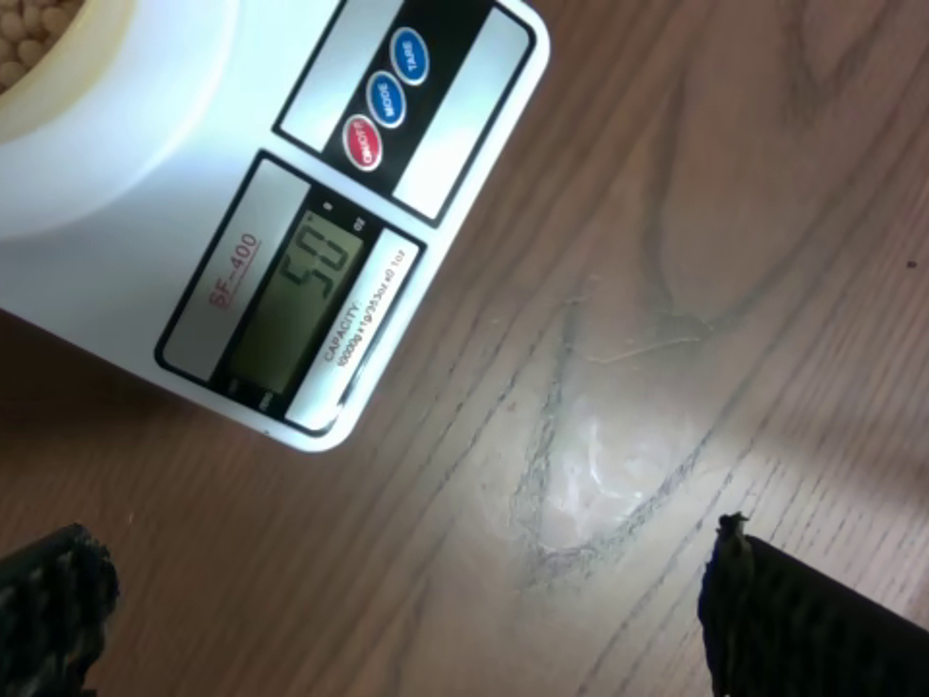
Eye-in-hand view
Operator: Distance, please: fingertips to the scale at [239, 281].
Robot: 11.1 cm
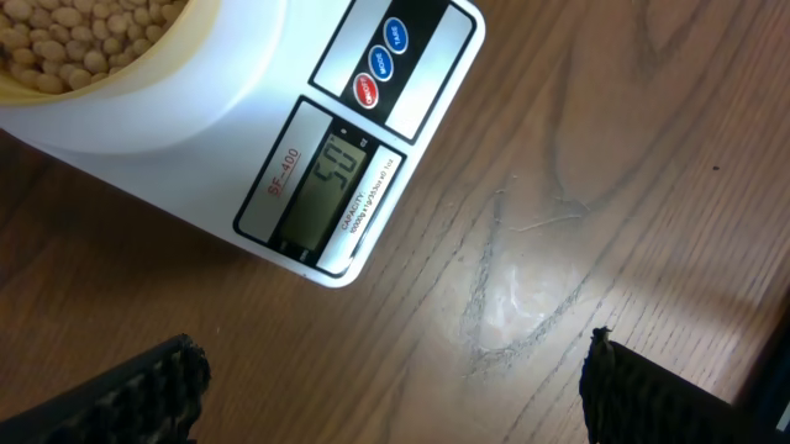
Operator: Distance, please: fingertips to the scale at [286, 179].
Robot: 11.1 cm
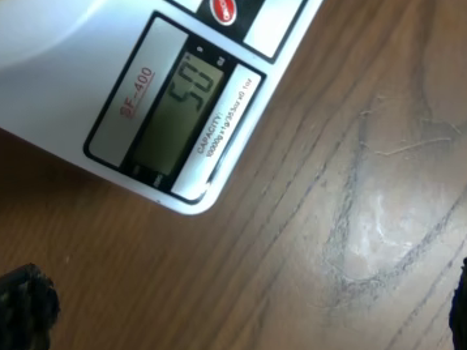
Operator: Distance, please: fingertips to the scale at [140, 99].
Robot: 11.1 cm
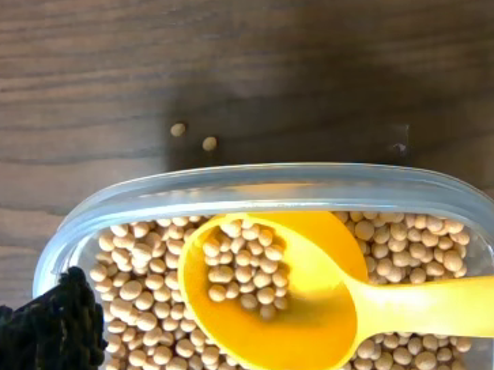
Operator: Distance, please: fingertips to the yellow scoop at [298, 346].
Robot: 8.1 cm
